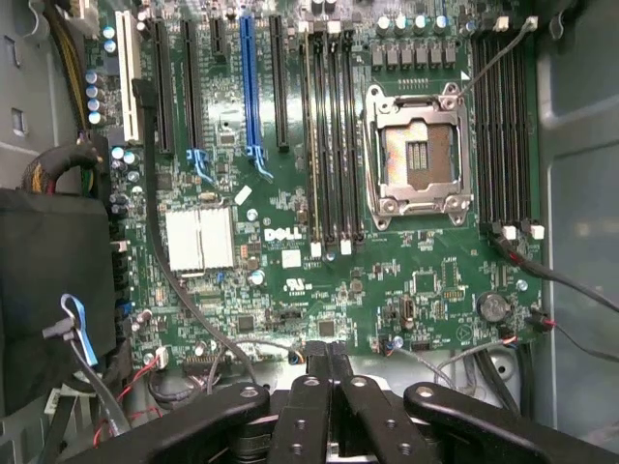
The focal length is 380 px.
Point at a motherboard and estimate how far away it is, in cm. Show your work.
Location: (338, 179)
Opposite edges: (112, 185), (537, 164)
Size in pixels = sqrt((537 - 112)**2 + (185 - 164)**2) = 426 px
Actual size ~ 31.3 cm
Depth = focal length * actual size / size in pixels = 380 * 31.3 / 426 = 27.9 cm
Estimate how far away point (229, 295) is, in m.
0.278
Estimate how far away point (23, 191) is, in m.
0.176
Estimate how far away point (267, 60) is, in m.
0.272
